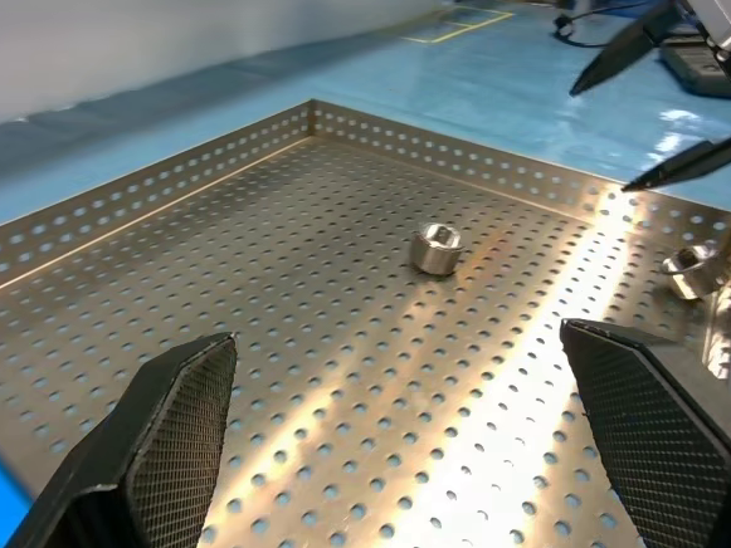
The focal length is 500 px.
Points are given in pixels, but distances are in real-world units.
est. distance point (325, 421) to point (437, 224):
159 mm
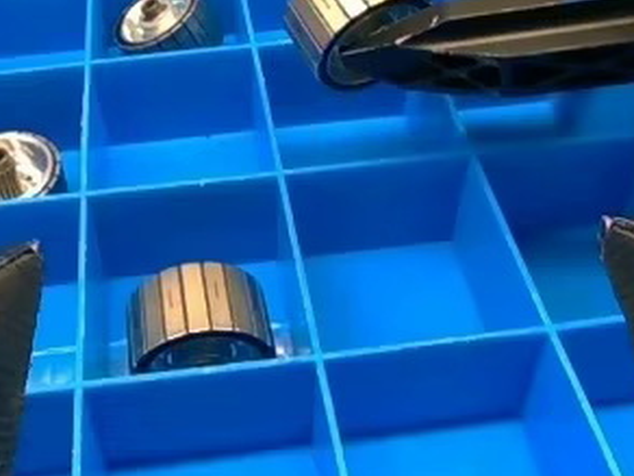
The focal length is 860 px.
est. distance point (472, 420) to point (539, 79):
81 mm
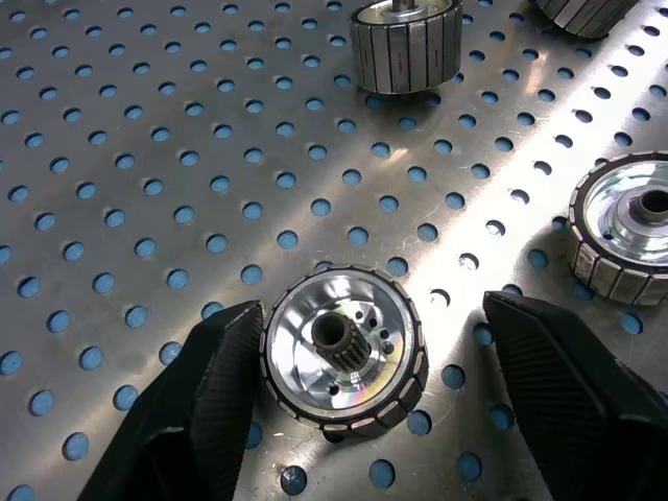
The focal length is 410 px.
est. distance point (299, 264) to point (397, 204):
37 mm
